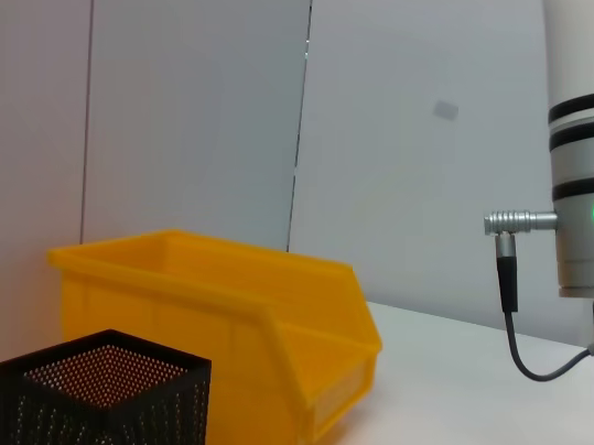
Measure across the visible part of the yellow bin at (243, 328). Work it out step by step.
Real size: about 24.0 cm
Opposite edges: (61, 317), (372, 378)
Size in pixels = sqrt((372 - 61)^2 + (378 - 317)^2) = 317 px
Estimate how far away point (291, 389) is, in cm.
42.8
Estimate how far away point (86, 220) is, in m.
0.572
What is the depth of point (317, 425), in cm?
44.8
